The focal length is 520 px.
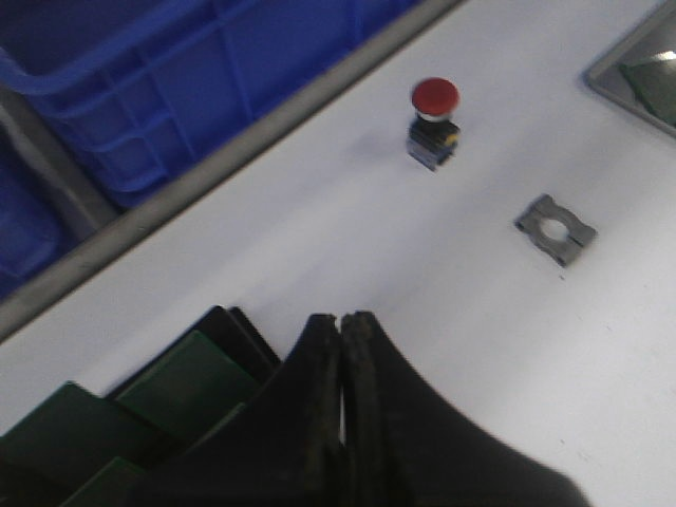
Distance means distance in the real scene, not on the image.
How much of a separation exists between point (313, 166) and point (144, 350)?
0.720 feet

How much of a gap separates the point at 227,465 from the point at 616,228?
0.442 metres

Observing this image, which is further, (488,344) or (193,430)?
(488,344)

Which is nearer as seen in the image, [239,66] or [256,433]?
[256,433]

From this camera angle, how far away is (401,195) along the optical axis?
18.45 inches

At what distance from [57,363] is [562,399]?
38.7cm

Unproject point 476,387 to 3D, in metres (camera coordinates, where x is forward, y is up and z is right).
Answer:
(0.377, -0.114, 0.100)

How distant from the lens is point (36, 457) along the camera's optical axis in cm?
31.5

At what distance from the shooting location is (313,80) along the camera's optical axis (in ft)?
1.664

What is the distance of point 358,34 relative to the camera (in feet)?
1.676

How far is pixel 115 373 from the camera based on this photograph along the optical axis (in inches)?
16.19

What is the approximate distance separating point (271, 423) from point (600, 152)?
477 millimetres

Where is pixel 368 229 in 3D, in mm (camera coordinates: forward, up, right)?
(455, 0, 26)

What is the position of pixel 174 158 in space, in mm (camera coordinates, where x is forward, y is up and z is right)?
(451, 62, -142)

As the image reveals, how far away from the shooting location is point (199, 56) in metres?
0.387

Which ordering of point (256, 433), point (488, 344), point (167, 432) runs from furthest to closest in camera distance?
point (488, 344), point (167, 432), point (256, 433)

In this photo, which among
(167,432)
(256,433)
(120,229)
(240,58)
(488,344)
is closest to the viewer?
(256,433)

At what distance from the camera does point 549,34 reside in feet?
1.818

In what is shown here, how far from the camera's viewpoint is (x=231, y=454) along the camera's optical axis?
6.4cm

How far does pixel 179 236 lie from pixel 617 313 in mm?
367

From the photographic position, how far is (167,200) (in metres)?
0.466

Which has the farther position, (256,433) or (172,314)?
(172,314)

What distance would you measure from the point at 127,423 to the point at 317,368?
0.958ft
